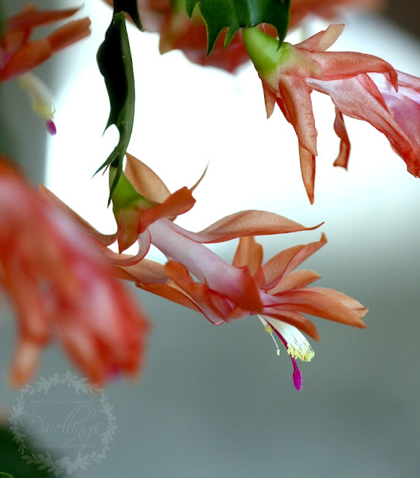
Looking at this photo, what's the depth of the coral pink petal @ (x=145, y=180) in centimetres? A rough figure will do. Don't use digits.
Twenty-one centimetres
Along the viewing direction, how far away is the surface at (x=292, y=317) in centimetres? A rough figure will do. Don't use digits.
Seventeen centimetres
distance from camera to the salmon colored flower @ (x=221, y=276) in centimetres? A rough figure will do. Don't use digits.
Nineteen centimetres
What's the depth of the green cactus segment @ (x=117, y=89) in this frame in centimetres? A rough figure will do. Don't use digits.
Nineteen centimetres
